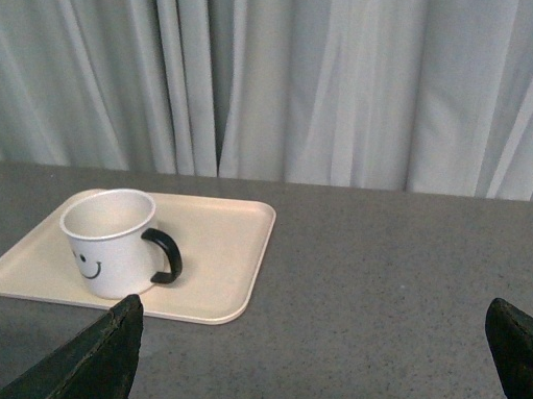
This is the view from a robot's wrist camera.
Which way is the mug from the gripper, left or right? left
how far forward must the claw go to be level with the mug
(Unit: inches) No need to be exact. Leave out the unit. 10
